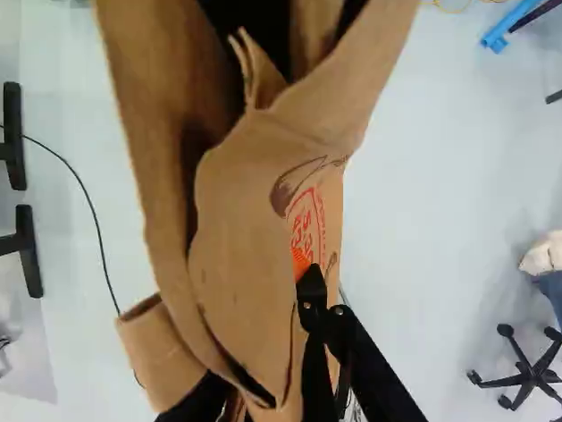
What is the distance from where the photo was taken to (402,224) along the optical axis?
1.19m

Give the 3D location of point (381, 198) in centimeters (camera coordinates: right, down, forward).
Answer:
(56.9, -7.2, 117.6)

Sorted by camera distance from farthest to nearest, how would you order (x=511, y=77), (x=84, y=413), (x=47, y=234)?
(x=84, y=413)
(x=47, y=234)
(x=511, y=77)

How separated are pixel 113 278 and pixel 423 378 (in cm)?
213.3

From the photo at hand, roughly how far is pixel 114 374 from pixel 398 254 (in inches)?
80.83

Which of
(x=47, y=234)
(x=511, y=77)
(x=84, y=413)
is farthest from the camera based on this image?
(x=84, y=413)

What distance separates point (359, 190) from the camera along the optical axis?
46.37 inches

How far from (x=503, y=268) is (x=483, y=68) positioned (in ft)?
3.73

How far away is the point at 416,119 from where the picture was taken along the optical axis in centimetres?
110.1

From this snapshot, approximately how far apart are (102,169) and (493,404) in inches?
118.97

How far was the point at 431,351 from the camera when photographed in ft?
4.26

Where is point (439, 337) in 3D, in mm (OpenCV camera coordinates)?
(1024, 819, 1282)

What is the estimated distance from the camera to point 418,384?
1.33 meters

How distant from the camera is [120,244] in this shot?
1302mm

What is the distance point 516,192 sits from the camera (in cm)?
112.3

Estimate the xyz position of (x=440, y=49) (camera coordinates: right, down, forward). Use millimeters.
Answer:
(795, -807, 1041)

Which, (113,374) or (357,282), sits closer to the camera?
(357,282)

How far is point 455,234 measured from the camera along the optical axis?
3.876ft

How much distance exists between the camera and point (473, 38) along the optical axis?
1.02 m

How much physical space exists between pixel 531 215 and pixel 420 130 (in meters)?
0.85

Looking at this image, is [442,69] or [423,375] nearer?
[442,69]

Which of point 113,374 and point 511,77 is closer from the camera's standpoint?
point 511,77

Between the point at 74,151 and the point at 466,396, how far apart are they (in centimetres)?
296.0
